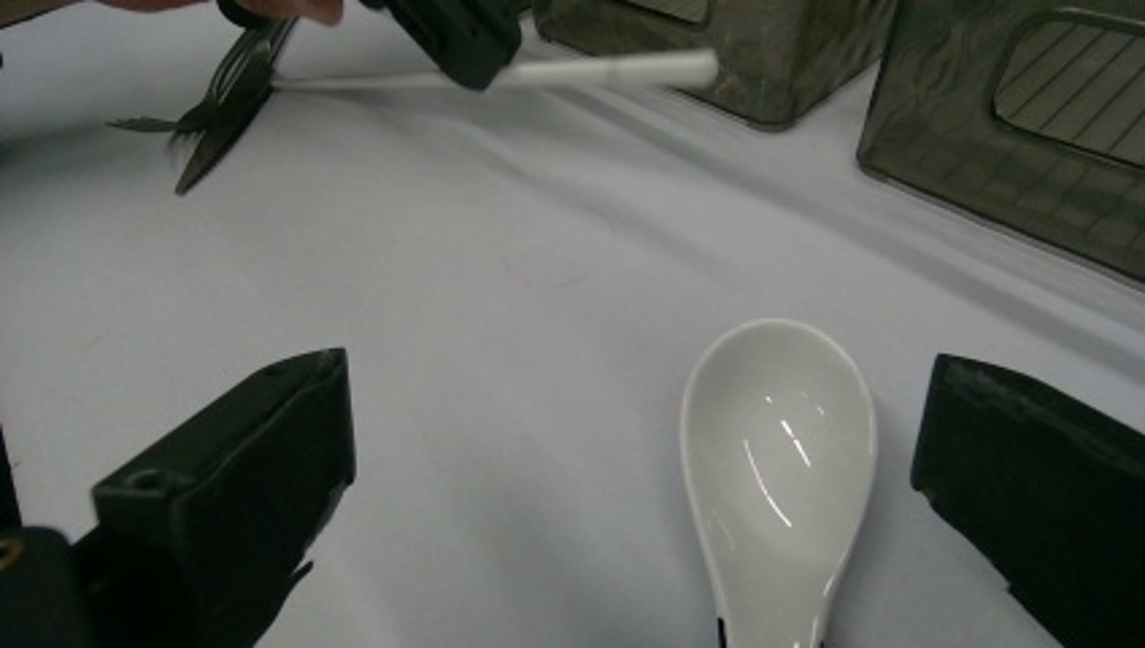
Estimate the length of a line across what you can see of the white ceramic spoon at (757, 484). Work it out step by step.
True size ≈ 3.9 cm
Edges: (687, 484), (870, 484)
Size in pixels = 870 - 687 = 183 px
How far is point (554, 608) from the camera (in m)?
0.13
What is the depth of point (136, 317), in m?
0.21
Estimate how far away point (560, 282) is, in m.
0.19
